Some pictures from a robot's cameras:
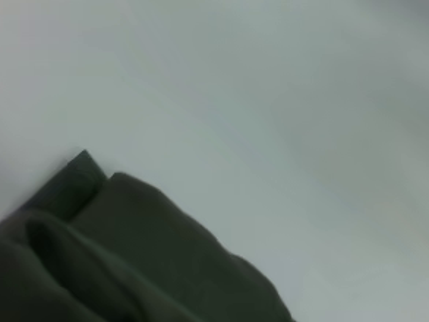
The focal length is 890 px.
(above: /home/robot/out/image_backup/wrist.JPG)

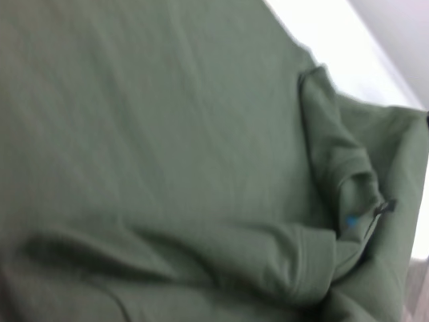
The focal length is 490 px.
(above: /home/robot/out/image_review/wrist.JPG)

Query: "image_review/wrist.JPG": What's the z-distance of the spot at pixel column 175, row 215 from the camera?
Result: approximately 286 millimetres
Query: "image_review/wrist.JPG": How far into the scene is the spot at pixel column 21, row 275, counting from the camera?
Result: approximately 210 millimetres
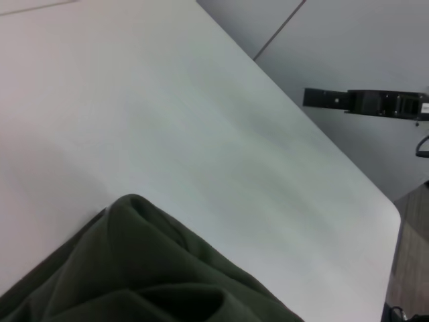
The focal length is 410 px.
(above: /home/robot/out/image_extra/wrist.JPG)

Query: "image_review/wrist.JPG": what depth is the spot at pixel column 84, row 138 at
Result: approximately 269 millimetres
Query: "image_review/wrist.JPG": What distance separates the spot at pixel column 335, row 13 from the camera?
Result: approximately 781 millimetres
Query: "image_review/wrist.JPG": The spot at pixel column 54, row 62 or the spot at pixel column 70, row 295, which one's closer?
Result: the spot at pixel column 70, row 295
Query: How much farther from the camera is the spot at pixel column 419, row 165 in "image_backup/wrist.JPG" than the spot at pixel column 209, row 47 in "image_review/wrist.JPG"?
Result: 109 millimetres
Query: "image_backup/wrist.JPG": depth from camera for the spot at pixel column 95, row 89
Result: approximately 445 millimetres
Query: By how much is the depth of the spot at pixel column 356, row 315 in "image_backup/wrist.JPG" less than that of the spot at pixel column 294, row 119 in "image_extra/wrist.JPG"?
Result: 252 millimetres
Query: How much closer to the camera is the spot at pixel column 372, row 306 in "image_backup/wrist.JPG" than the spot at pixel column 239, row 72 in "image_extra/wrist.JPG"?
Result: 230 millimetres
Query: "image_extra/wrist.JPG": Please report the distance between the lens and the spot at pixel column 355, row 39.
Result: approximately 689 millimetres
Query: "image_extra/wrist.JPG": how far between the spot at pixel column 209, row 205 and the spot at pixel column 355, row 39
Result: approximately 412 millimetres
